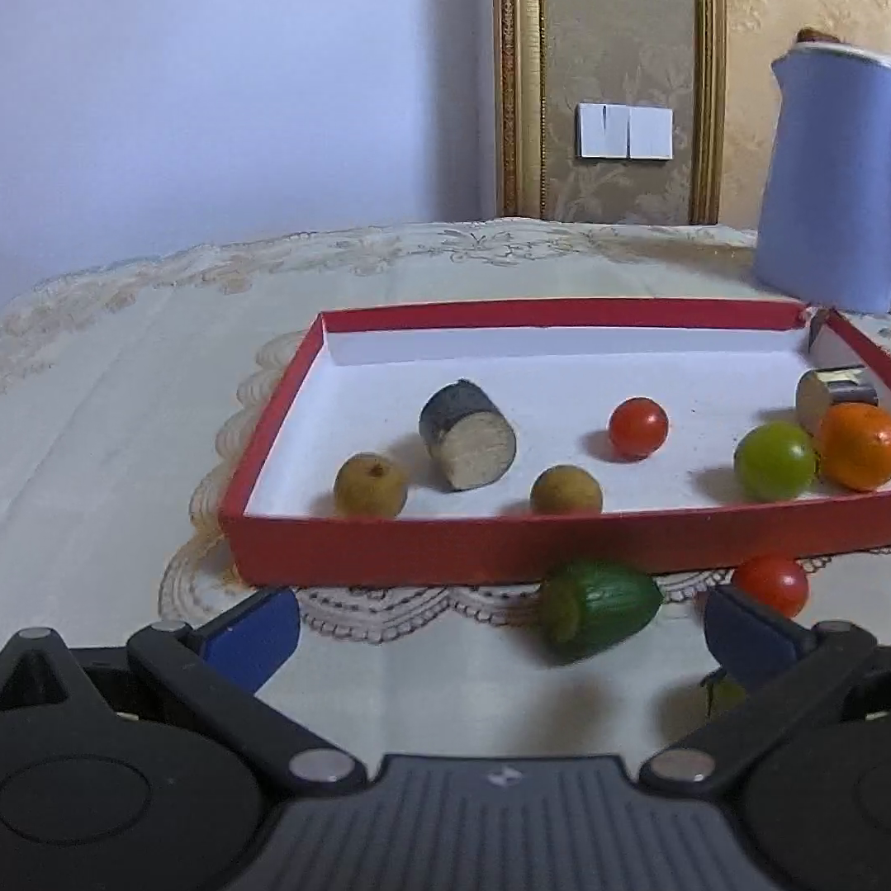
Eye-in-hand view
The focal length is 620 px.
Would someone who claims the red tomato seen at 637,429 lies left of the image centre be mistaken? Yes.
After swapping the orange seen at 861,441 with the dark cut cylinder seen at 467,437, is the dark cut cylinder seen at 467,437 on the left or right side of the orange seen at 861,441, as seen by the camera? Right.
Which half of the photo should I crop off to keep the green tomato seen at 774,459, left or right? Left.
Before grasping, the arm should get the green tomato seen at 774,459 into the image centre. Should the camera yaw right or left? Right.
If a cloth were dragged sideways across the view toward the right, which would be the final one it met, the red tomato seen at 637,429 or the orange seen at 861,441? The orange.
